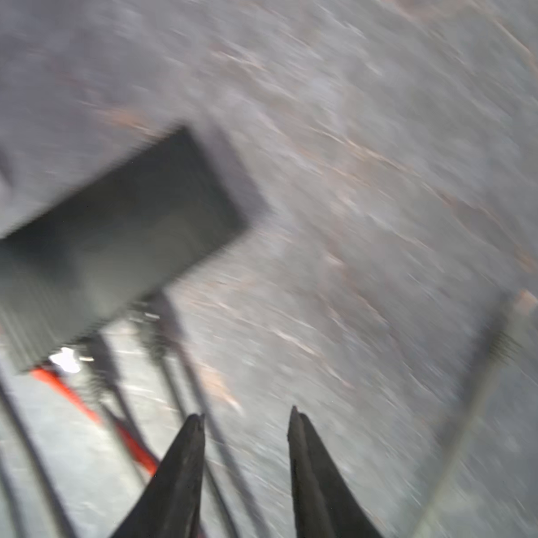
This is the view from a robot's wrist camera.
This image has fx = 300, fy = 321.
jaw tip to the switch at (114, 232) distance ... 4.5 in
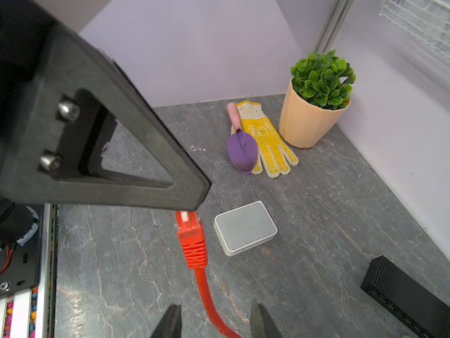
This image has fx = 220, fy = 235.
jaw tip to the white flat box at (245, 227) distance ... 12.4 in
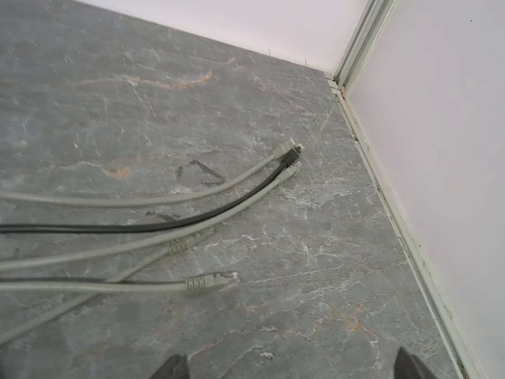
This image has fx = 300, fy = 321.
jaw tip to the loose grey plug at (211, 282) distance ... 6.2 in
